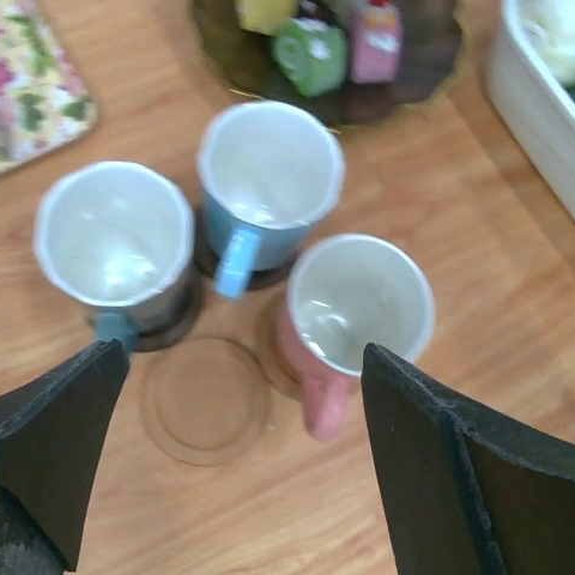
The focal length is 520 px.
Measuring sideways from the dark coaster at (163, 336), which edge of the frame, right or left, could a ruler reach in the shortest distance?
left
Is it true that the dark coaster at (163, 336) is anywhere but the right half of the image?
yes
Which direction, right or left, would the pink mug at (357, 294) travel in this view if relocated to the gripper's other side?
left
